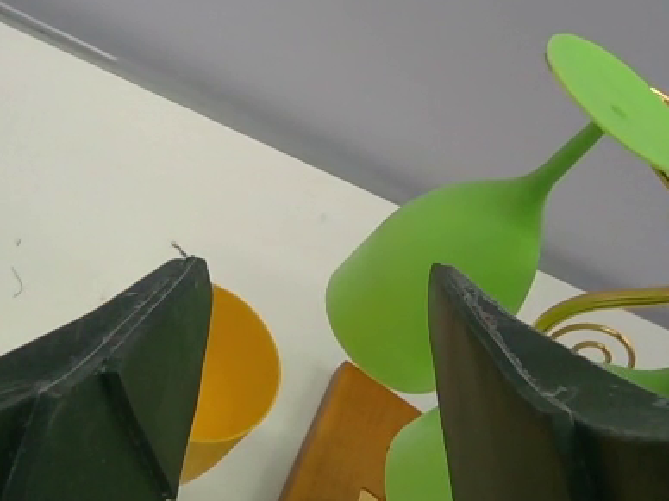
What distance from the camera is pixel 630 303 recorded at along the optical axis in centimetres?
32.2

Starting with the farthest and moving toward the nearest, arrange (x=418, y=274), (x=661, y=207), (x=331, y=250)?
(x=661, y=207)
(x=331, y=250)
(x=418, y=274)

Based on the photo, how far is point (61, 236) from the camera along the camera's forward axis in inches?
19.88

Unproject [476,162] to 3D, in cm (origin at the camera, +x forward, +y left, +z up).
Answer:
(77.4, -16.4, 10.2)

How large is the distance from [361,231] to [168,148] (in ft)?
0.694

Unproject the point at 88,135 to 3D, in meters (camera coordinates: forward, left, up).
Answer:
(0.585, 0.215, 0.101)

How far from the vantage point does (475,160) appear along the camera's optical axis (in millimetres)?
772

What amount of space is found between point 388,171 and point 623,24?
29.2 cm

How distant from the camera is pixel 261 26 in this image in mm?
659

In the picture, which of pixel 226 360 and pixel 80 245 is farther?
pixel 80 245

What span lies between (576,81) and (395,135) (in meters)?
0.513

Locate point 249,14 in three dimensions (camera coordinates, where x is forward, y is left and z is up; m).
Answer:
(0.650, 0.084, 0.233)

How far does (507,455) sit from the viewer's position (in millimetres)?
84

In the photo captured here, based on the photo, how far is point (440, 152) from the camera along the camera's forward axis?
0.765 m

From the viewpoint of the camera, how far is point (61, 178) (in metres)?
0.539

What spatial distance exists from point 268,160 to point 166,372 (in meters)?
0.588

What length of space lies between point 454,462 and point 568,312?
23.7cm

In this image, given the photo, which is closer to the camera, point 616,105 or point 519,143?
point 616,105

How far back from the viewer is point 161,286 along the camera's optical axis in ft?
0.408

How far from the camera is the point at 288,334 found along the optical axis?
1.840 ft

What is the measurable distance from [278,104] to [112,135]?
0.631ft

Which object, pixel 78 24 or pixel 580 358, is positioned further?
pixel 78 24

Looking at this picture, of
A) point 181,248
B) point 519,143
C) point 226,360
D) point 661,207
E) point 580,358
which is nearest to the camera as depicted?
point 580,358
